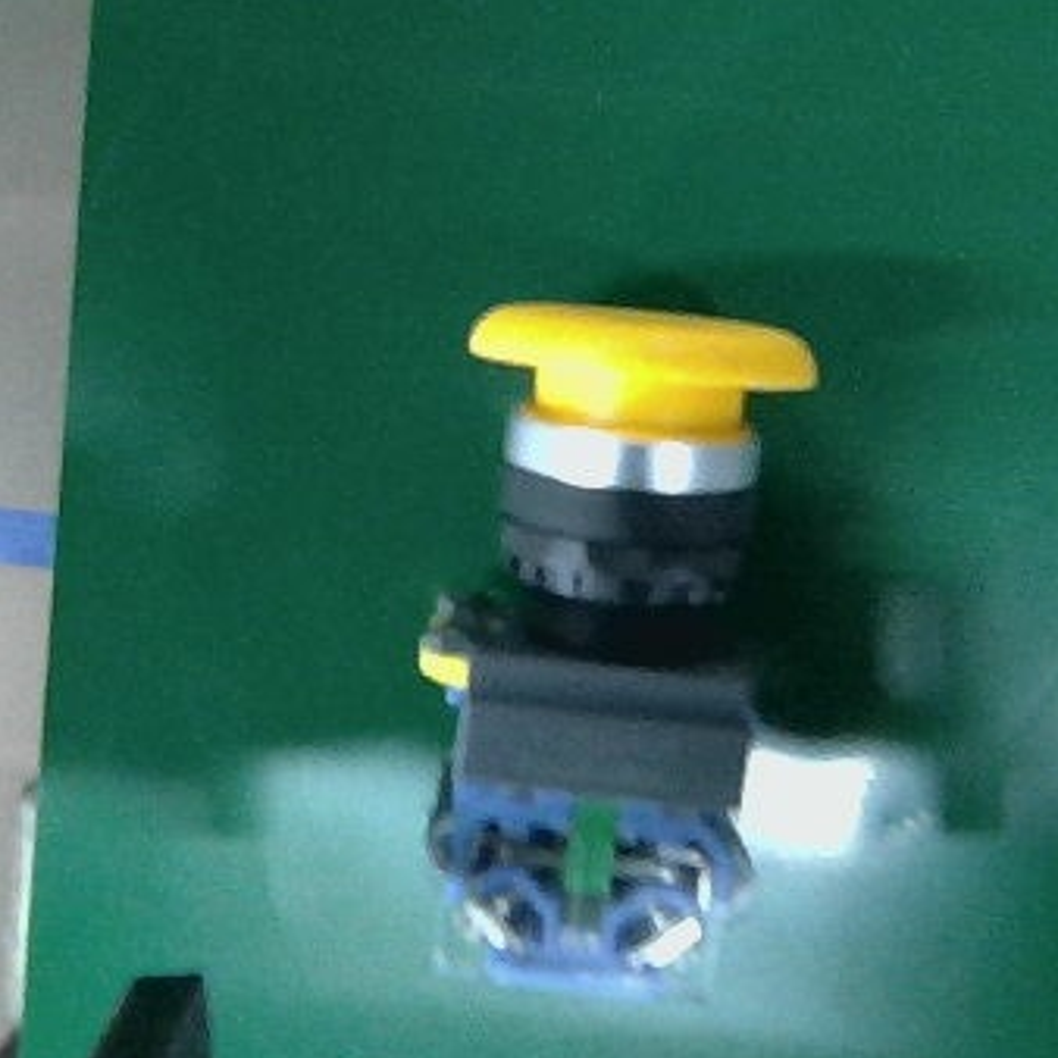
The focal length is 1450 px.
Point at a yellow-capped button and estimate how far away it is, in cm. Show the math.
Pixel: (658, 374)
Opposite edges: (636, 432), (647, 311)
Size in the image = sqrt((647 - 636)^2 + (432 - 311)^2) = 121 px
True size ≈ 1.4 cm
Distance from the camera = focal length * true size / size in the image = 1450 * 1.4 / 121 = 16.8 cm
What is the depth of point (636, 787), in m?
0.158
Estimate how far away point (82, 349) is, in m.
0.178
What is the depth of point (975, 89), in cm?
17.7
